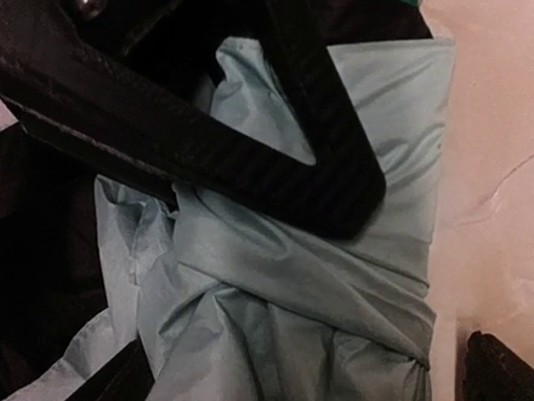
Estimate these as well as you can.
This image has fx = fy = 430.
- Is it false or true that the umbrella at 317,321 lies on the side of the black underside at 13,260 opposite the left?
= true
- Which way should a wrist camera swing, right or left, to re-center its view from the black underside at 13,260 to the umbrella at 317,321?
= right
